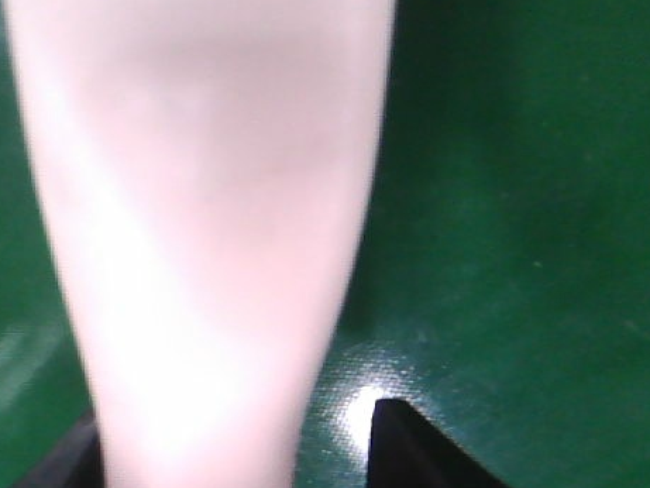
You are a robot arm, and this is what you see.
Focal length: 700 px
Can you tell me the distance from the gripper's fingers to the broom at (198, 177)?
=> Approx. 2.3 in.
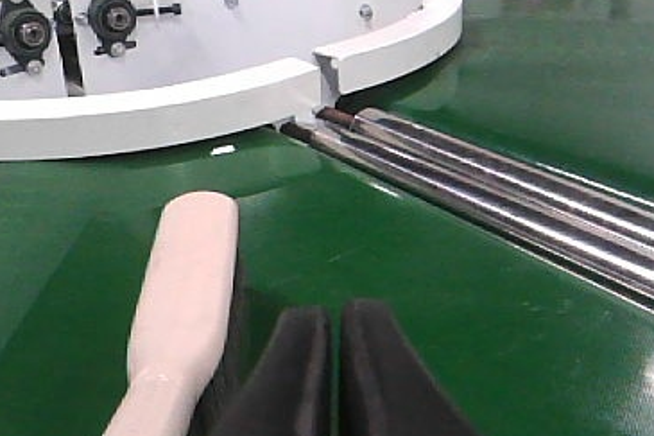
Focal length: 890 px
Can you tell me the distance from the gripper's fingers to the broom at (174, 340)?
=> Approx. 8.9 in.
